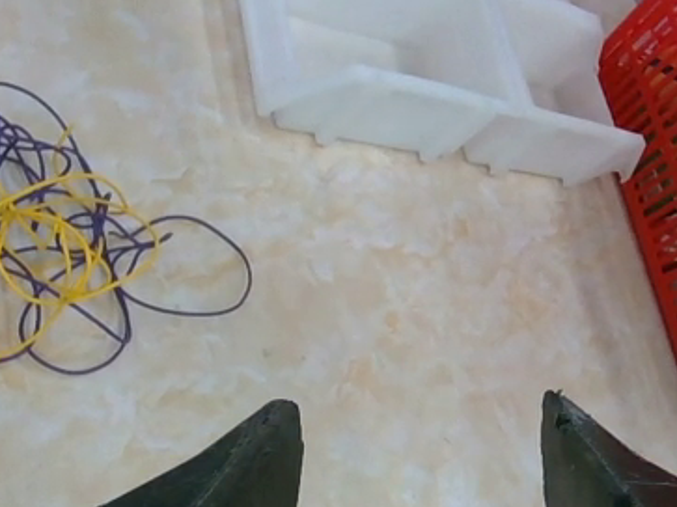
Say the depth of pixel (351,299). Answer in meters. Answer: 0.464 meters.
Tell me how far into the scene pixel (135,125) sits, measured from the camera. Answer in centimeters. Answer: 43.9 centimeters.
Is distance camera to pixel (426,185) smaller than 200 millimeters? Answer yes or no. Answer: No.
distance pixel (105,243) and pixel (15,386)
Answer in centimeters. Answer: 8.9 centimeters.
